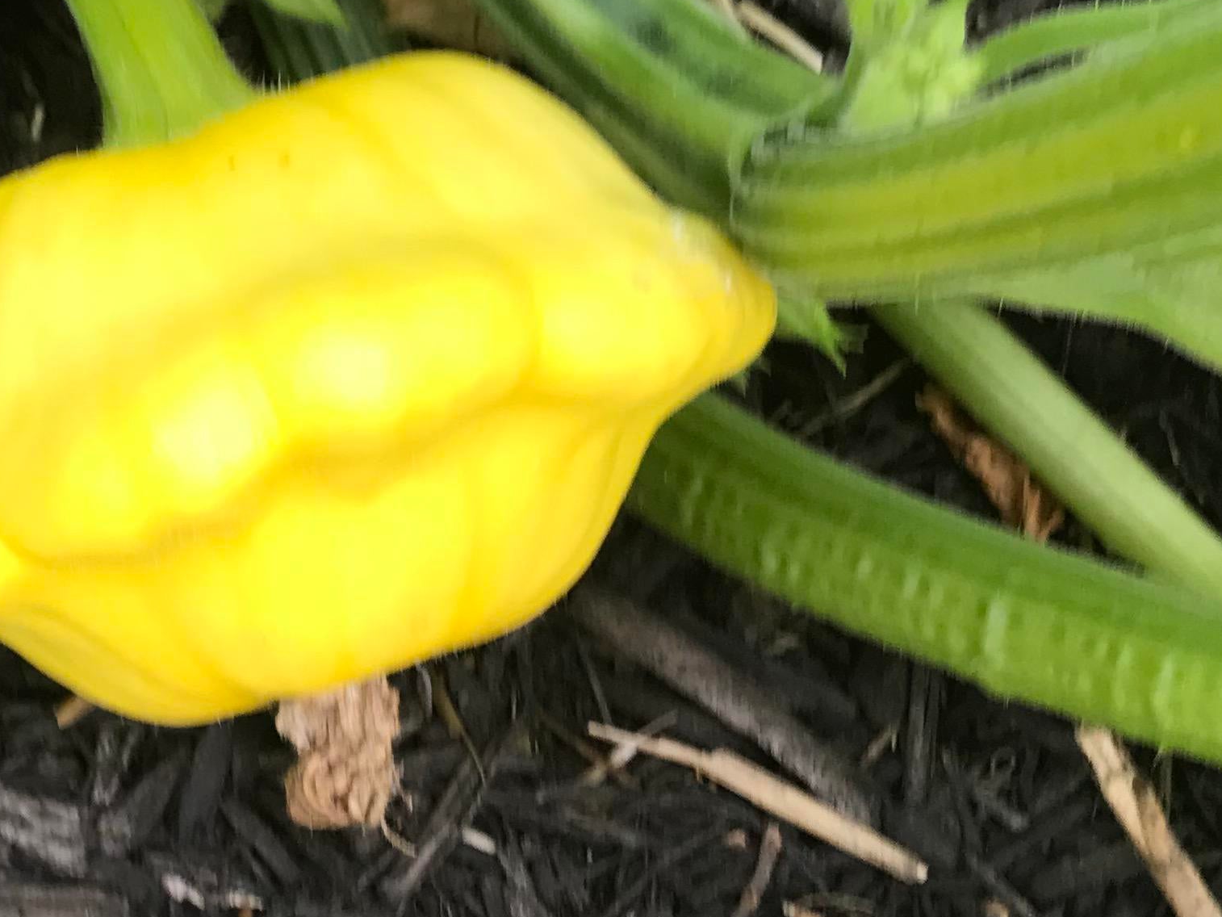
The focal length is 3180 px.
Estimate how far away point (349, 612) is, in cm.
32.2
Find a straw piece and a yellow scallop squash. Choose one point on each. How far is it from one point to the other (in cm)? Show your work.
Straw piece: pixel (767, 797), depth ≈ 42.0 cm
Yellow scallop squash: pixel (282, 391), depth ≈ 30.2 cm
Offset in the image plane ≈ 8.6 cm
Depth offset = 42.0 - 30.2 = 11.8 cm
Distance = sqrt(offset in the image plane^2 + depth offset^2) = sqrt(8.6^2 + 11.8^2) = 14.6 cm
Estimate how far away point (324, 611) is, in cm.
32.1
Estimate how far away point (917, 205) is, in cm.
31.1
